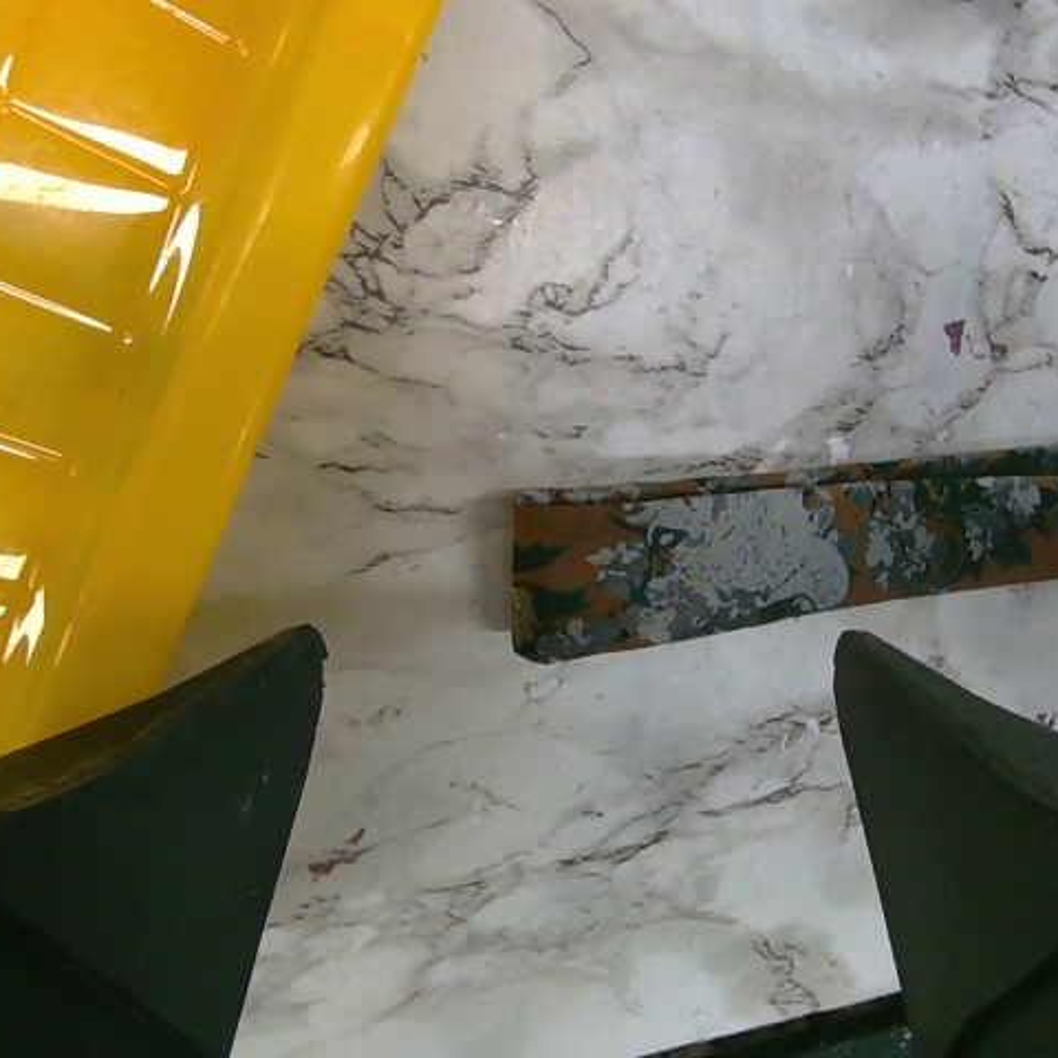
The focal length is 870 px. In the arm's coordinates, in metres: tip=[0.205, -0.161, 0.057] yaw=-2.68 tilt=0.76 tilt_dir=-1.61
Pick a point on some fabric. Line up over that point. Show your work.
Fabric: pixel (624, 567)
Spot straight below the gripper: (517, 599)
Error right in the picture ≈ 0.023 m
Error up in the picture ≈ 0.005 m
Picture right, in the arm's axes = (cos(yaw), sin(yaw)) = (cos(-2.68), sin(-2.68)) = (-0.895, -0.445)
Picture up, in the arm's axes = (-sin(yaw), cos(yaw)) = (0.445, -0.895)
Move = error right × picture right + error up × picture up = 0.023 × (-0.895, -0.445) + 0.005 × (0.445, -0.895) = (-0.018, -0.015) m
Goal = tip + move = (0.205, -0.161) + (-0.018, -0.015) = (0.187, -0.176) m
Length of the move = √((-0.018)² + (-0.015)²) = 0.023 m
Lined up before moving (within 0.02 m)? 0.023 ≥ 0.02, so no
